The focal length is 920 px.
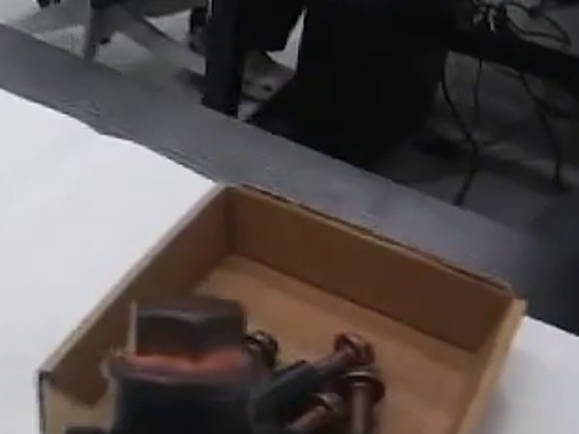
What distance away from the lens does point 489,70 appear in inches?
88.31

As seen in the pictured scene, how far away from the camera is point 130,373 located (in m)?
0.11

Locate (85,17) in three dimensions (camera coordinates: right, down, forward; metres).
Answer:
(-0.445, -0.436, 1.977)

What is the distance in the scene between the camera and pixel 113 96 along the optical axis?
0.59 metres

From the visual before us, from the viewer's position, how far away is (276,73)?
77.69 inches

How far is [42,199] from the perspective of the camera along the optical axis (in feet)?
1.61

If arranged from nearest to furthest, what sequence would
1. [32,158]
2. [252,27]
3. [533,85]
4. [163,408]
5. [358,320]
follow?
[163,408] → [358,320] → [32,158] → [252,27] → [533,85]

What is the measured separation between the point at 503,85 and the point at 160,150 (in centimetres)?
175.6

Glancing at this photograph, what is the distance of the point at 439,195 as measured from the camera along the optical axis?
1.81 m

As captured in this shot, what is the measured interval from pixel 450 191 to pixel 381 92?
0.805ft

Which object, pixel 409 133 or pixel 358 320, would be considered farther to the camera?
pixel 409 133

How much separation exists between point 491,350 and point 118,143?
0.844 ft

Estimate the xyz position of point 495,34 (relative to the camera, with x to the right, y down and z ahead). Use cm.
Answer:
(45.3, -40.6, 213.4)

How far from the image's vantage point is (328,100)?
1.72m

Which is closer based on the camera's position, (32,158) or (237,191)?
(237,191)

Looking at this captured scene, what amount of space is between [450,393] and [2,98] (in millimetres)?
330

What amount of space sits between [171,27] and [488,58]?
2.389ft

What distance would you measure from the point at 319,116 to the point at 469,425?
1.41 m

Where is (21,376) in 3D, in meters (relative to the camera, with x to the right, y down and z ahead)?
(-0.118, 0.071, 0.395)

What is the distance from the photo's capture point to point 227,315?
0.375 feet

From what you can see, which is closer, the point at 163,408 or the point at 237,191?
the point at 163,408

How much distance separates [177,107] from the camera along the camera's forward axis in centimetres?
59.0

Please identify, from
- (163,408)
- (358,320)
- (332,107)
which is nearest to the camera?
(163,408)
